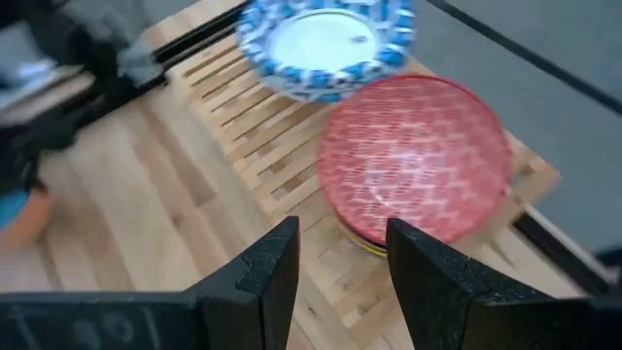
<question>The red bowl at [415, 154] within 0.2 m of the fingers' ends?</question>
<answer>yes</answer>
